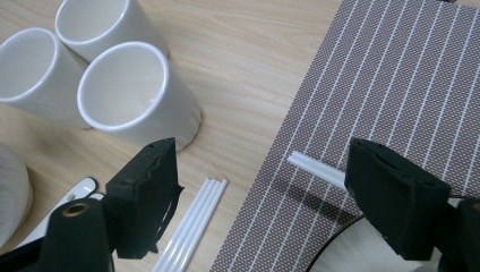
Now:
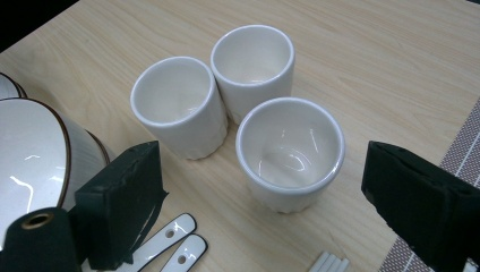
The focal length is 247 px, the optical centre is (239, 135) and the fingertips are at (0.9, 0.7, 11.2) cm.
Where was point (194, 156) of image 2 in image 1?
[87, 125]
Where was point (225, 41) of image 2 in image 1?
[67, 5]
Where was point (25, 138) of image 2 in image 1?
out of view
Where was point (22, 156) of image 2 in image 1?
out of view
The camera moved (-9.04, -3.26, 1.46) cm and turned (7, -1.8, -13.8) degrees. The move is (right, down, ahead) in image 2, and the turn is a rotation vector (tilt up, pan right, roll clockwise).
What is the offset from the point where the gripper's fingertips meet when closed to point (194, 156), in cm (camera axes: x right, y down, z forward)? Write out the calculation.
In image 1: (87, 125)
Lens distortion: small
Without the rotation = (87, 125) rotated by (-7, 1.8, 13.8) degrees = (101, 121)
Shift in x = 101 − 194 = -93 px
Pixels from centre = 101 − 239 = -138 px
Depth = (focal length × move right − pixels from centre × move ahead) / shift = (247 × (-9.04) − (-138) × 1.46) / (-93) = (-2232.88 − (-201.48)) / (-93) = -2031.4 / (-93) = 21.8 cm
Right of the camera = (x − centre x) × depth / focal length = (194 − 239) × 21.8 / 247 = -4.0 cm
Down from the camera = (y − centre y) × depth / focal length = (156 − 135) × 21.8 / 247 = 1.9 cm
From the fingertips = (right, down, depth) − fingertips = (-4.0, 1.9, 21.8) − (0.9, 0.7, 11.2) = (-4.9, 1.2, 10.6) cm
Between the fingers? no
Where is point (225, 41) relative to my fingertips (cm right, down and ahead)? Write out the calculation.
In image 1: (67, 5)
Lens distortion: small
Without the rotation = (67, 5) rotated by (-7, 1.8, 13.8) degrees = (118, 10)
Shift in x = 118 − 225 = -107 px
Pixels from centre = 118 − 239 = -121 px
Depth = (focal length × move right − pixels from centre × move ahead) / shift = (247 × (-9.04) − (-121) × 1.46) / (-107) = (-2232.88 − (-176.66)) / (-107) = -2056.22 / (-107) = 19.2 cm
Right of the camera = (x − centre x) × depth / focal length = (225 − 239) × 19.2 / 247 = -1.1 cm
Down from the camera = (y − centre y) × depth / focal length = (41 − 135) × 19.2 / 247 = -7.3 cm
From the fingertips = (right, down, depth) − fingertips = (-1.1, -7.3, 19.2) − (0.9, 0.7, 11.2) = (-2.0, -8.0, 8.0) cm
Between the fingers? no
